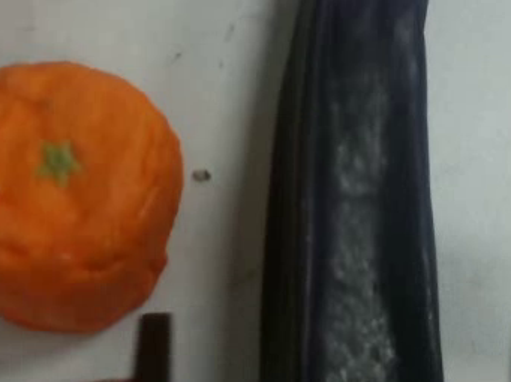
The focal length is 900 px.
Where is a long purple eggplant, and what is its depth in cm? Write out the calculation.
Location: (351, 367)
Endpoints: (274, 161), (427, 157)
Span in the image = √((427 - 274)² + (161 - 157)²) = 153 px
True span ≈ 3.7 cm
Distance from the camera = focal length · true span / span in the image = 900 · 3.7 / 153 = 21.8 cm
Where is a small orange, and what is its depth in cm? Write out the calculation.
Location: (56, 188)
Endpoints: (24, 326), (82, 66)
Span in the image = √((82 - 24)² + (326 - 66)²) = 266 px
True span ≈ 6.0 cm
Distance from the camera = focal length · true span / span in the image = 900 · 6.0 / 266 = 20.3 cm
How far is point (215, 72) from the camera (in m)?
0.244
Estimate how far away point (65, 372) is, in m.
0.222
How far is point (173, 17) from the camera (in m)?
0.248
